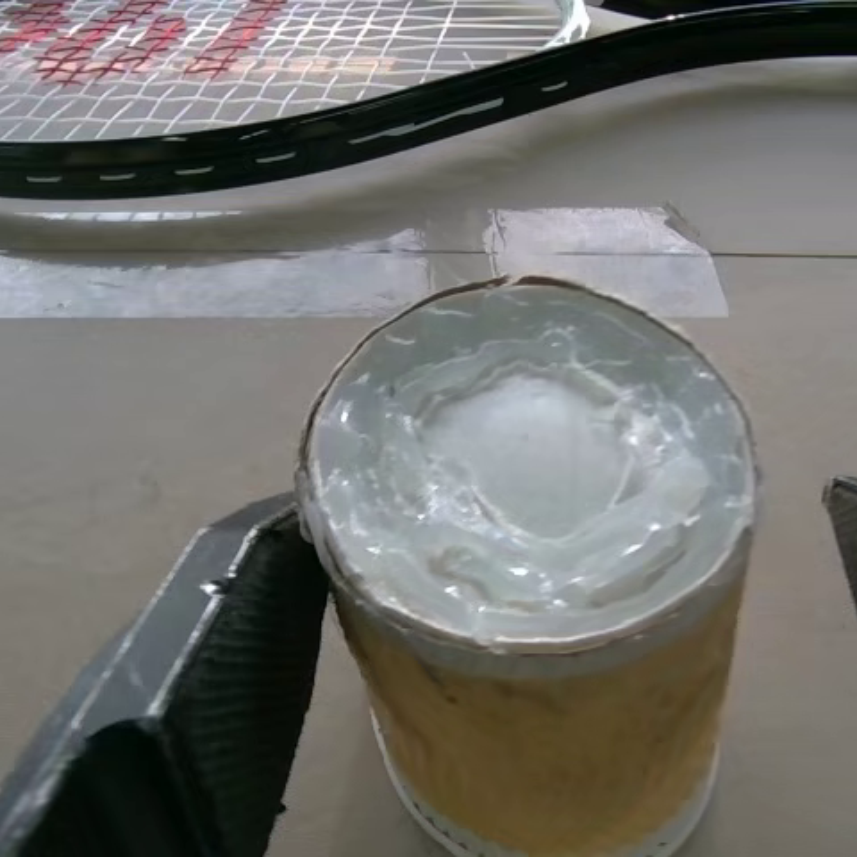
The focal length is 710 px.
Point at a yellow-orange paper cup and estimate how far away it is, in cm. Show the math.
Location: (525, 459)
Opposite edges: (327, 567), (745, 567)
Size in pixels = 745 - 327 = 418 px
Real size: about 4.4 cm
Distance = focal length * real size / size in pixels = 710 * 4.4 / 418 = 7.5 cm
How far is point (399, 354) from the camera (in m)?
0.087
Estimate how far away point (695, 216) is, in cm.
21.4
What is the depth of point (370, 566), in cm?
7.3
